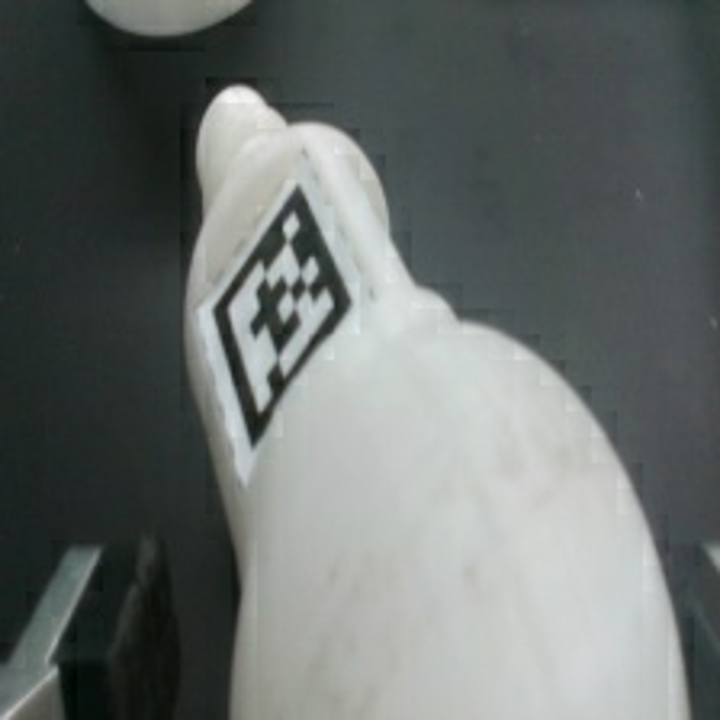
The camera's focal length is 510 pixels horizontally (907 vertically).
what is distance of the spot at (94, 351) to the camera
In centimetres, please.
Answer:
13.2 centimetres
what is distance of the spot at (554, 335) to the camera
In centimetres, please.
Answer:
13.0 centimetres
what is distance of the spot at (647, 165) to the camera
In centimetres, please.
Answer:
14.9 centimetres
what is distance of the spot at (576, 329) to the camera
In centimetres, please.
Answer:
13.1 centimetres
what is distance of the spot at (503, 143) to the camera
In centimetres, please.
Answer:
15.4 centimetres
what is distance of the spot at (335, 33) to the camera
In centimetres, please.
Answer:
17.3 centimetres
